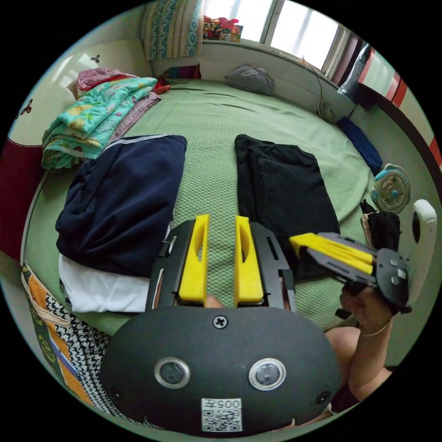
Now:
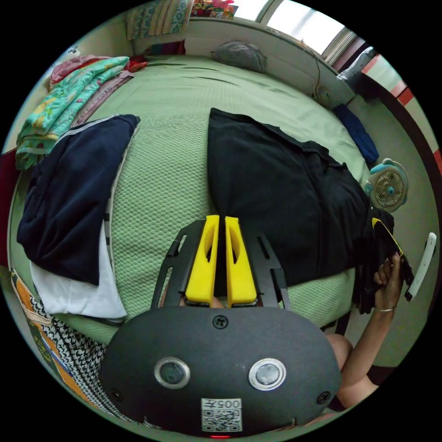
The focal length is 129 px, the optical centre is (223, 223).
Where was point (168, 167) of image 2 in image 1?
[220, 182]
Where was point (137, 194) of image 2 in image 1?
[197, 202]
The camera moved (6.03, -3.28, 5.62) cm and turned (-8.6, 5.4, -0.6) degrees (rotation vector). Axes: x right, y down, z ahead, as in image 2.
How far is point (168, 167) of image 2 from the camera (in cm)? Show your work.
Match in image 1: (220, 182)
Lens distortion: too large to triangulate
Estimated depth ≈ 18.6 cm
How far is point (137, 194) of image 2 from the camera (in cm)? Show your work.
Match in image 1: (197, 202)
Lens distortion: too large to triangulate
Estimated depth ≈ 16.7 cm
